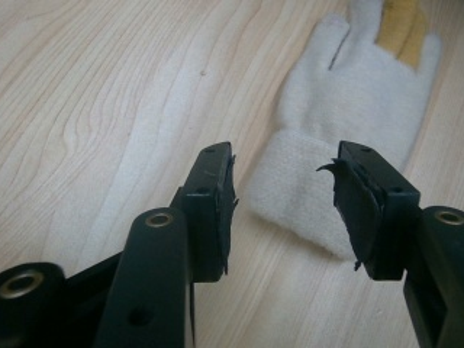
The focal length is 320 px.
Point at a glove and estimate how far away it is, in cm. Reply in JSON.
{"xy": [357, 89], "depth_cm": 18.6}
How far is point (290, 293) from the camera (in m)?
0.173
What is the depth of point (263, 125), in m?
0.203
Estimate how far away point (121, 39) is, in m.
0.212
